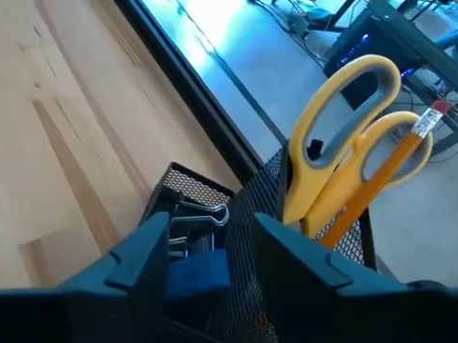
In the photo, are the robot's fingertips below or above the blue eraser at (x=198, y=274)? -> above
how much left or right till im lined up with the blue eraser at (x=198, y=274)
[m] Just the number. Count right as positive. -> -0.003
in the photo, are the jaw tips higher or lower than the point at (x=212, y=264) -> higher
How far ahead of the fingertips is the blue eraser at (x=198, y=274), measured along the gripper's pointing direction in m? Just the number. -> 0.037
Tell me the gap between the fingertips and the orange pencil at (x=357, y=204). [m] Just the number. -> 0.096
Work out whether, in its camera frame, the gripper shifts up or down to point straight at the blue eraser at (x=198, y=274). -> down
